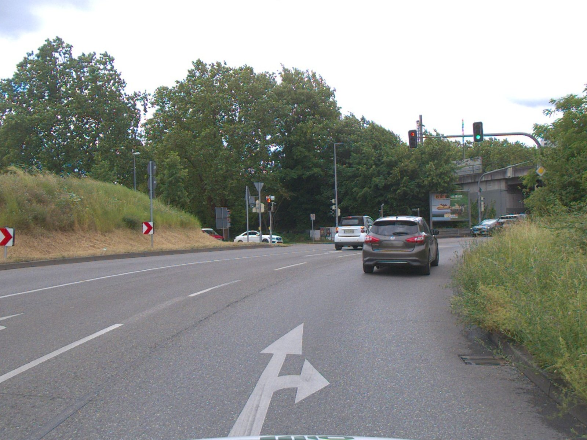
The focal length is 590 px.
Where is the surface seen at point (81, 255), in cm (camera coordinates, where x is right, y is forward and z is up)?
(-729, 2019, -115)

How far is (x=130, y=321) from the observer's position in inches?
335

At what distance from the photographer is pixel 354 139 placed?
208ft

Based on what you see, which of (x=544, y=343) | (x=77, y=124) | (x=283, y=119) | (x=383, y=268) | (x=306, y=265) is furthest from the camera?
(x=283, y=119)

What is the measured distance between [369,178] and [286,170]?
951 cm

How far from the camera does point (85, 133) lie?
50986 mm

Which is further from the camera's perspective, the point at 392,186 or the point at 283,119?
the point at 283,119

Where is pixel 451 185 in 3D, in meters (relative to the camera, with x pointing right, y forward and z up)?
(15.21, 57.62, 3.16)

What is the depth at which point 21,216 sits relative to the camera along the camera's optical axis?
70.1 feet

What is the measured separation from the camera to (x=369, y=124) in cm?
6887

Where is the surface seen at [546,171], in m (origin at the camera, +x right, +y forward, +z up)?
(13.03, 30.86, 2.40)

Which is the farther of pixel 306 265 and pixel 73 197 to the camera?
pixel 73 197

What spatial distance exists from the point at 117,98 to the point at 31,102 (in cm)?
786

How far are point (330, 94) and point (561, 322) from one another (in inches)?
2531

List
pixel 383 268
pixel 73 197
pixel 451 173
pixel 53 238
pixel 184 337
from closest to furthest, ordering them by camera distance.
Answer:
pixel 184 337
pixel 383 268
pixel 53 238
pixel 73 197
pixel 451 173

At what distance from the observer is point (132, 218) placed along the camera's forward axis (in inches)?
1117

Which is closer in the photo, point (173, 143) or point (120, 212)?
point (120, 212)

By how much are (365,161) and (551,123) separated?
104 feet

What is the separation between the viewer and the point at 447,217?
58.4 meters

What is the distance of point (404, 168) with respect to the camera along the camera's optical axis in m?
58.9

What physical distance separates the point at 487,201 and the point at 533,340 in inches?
2333

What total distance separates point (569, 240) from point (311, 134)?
5179 cm

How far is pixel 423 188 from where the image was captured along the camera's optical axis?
192 ft
